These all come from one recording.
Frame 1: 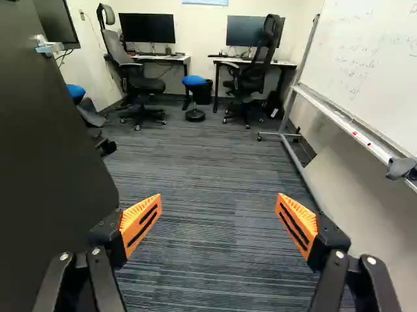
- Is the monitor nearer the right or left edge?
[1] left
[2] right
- 1
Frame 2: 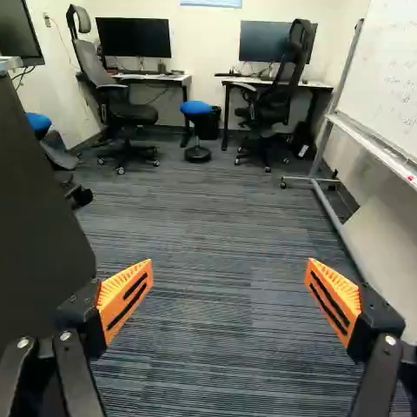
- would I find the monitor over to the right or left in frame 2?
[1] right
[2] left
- 2
